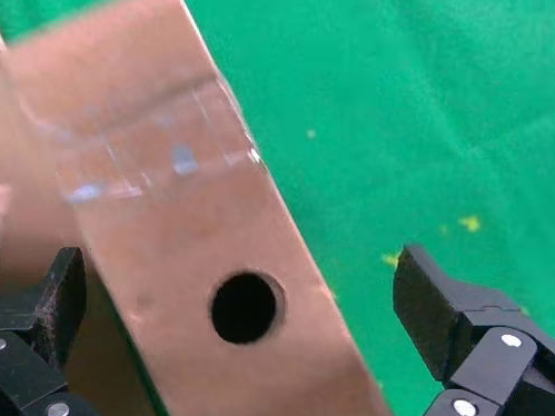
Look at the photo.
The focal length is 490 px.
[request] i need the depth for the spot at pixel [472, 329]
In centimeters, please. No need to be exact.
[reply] 12 centimeters
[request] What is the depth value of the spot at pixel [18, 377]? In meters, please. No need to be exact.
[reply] 0.09 meters
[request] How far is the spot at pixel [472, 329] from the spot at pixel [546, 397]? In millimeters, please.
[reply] 20 millimeters
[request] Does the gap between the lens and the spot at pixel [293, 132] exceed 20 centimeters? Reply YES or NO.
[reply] YES
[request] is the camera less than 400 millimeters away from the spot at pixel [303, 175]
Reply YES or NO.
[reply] YES
